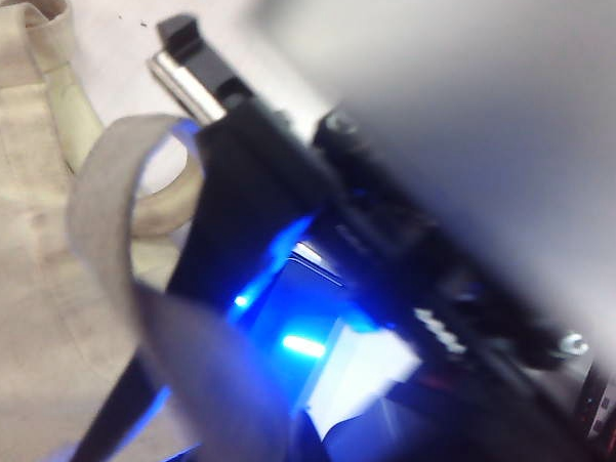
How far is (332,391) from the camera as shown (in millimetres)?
348

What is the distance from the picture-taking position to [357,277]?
0.362 feet

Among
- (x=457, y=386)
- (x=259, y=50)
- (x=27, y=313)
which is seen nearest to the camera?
(x=457, y=386)

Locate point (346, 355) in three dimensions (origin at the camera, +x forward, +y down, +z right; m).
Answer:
(0.353, 0.095, 0.030)

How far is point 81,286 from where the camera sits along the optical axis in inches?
10.77

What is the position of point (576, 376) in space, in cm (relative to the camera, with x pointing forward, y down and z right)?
(38.2, 12.0, 22.1)

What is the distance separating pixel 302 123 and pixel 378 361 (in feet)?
0.632

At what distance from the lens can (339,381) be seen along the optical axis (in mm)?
351

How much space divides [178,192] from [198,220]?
194 millimetres

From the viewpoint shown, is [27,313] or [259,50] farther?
[259,50]

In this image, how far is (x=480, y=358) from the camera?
4.23 inches

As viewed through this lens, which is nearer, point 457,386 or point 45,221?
point 457,386

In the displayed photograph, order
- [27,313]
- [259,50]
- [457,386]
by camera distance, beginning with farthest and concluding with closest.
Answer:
[259,50]
[27,313]
[457,386]

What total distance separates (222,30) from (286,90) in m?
0.061

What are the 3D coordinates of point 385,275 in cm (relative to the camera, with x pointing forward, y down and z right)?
(10.7, 1.0, 1.8)

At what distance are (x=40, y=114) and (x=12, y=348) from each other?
13.2 cm

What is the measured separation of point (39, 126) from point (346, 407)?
279 mm

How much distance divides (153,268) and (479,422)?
24.2cm

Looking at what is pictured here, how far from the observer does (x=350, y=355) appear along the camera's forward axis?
354 millimetres

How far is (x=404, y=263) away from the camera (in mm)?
105

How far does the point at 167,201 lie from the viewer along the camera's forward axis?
0.952ft

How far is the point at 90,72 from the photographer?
0.309 m

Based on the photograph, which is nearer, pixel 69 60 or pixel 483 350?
pixel 483 350
